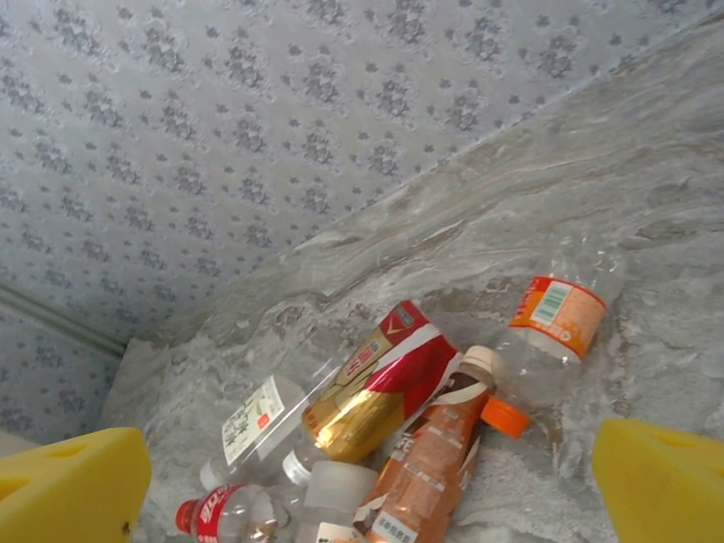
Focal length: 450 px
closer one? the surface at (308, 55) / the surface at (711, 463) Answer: the surface at (711, 463)
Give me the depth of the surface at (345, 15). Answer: roughly 46.7 cm
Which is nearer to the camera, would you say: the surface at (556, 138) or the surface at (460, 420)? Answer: the surface at (460, 420)
